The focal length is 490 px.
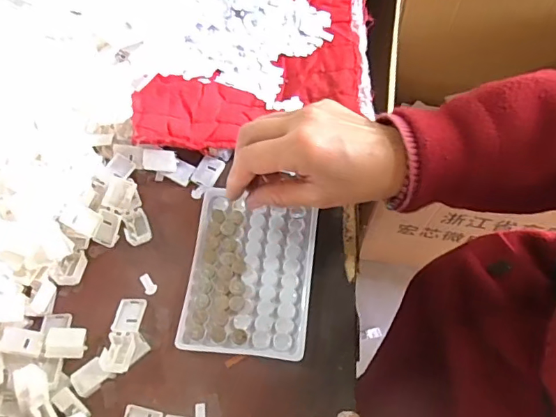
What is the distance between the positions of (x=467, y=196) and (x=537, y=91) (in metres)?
0.084

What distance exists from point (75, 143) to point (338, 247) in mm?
228

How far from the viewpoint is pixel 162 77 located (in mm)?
452

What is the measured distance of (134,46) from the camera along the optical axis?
18.15 inches

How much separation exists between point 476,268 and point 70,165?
37.4 centimetres

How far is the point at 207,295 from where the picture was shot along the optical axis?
0.379 m

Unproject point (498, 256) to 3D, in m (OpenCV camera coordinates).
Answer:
(0.210, 0.045, 0.455)

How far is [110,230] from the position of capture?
0.407 metres

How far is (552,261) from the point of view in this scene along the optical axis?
422 mm

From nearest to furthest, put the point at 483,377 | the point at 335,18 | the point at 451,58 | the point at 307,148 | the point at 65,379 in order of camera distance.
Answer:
the point at 307,148 → the point at 65,379 → the point at 483,377 → the point at 335,18 → the point at 451,58

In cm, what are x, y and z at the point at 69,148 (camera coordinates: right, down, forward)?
(-16.7, -4.8, 40.4)

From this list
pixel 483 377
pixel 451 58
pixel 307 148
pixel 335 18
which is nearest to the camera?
pixel 307 148

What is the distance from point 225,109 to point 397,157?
0.173 m

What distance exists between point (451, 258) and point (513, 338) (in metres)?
0.124

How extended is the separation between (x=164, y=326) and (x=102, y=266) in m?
0.073

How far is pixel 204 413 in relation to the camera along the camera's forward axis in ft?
1.149

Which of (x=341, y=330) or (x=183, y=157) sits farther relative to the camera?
(x=183, y=157)

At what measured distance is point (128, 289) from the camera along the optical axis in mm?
389

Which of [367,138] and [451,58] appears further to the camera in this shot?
[451,58]

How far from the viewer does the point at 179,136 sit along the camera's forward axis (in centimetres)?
40.5

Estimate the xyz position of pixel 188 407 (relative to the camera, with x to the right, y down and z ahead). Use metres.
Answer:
(-0.063, 0.142, 0.354)

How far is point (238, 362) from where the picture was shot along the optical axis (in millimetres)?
358

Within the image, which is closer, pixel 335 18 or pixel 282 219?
pixel 282 219
